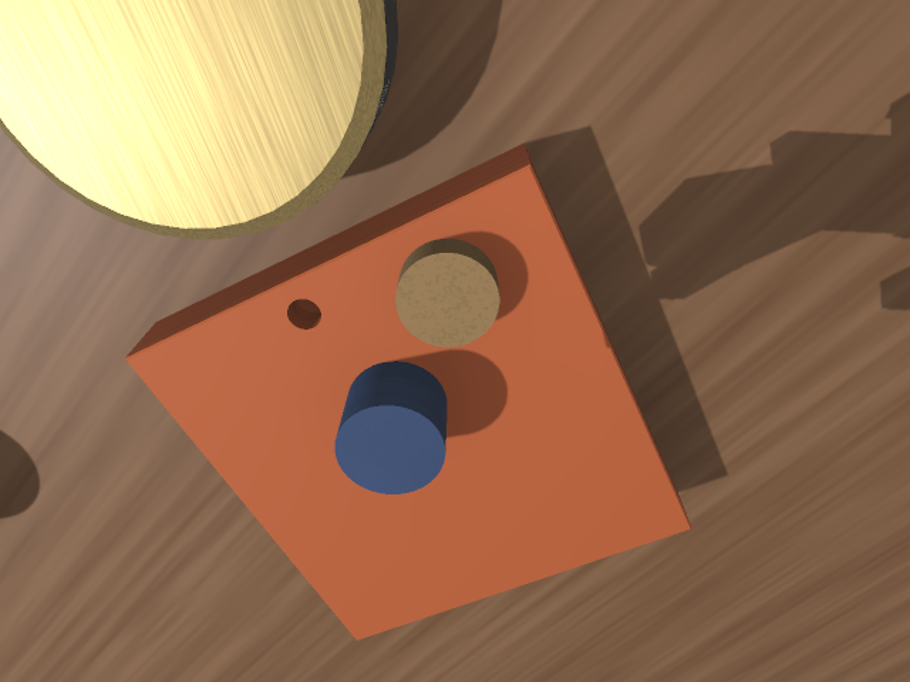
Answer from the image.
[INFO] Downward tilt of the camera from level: 62 degrees
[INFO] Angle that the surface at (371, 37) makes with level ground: 45 degrees
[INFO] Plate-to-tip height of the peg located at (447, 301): 0.4 inches
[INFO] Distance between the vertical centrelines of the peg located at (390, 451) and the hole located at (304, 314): 1.4 inches
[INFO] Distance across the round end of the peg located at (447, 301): 1.0 inches
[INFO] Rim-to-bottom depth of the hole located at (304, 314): 0.4 inches
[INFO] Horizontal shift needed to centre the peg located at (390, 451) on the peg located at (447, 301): 1.5 inches
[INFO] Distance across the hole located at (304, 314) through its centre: 0.3 inches
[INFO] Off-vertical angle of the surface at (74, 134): 90 degrees
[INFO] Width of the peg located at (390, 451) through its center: 1.1 inches
